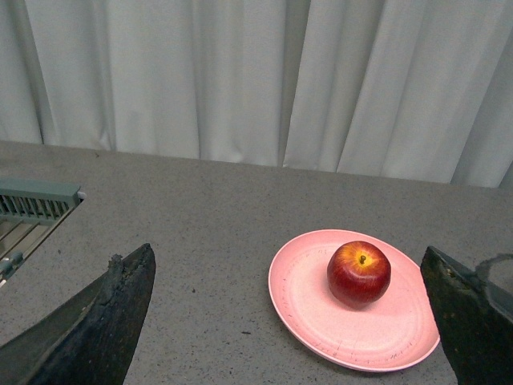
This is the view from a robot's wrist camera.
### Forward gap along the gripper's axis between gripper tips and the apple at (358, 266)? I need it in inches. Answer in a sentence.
The approach depth from the fingertips to the apple at (358, 266) is about 8.6 inches.

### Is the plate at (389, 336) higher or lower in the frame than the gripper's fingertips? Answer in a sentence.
The plate at (389, 336) is lower in the frame.

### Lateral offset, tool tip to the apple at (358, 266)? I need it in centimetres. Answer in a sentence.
To line the gripper up with the apple at (358, 266), it needs to move 11.7 centimetres to the right.

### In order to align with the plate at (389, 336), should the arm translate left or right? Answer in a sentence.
In the photo, the plate at (389, 336) is found to the right of the gripper.

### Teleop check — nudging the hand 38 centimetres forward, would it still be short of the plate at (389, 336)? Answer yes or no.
No.

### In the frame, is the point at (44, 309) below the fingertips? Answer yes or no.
Yes.

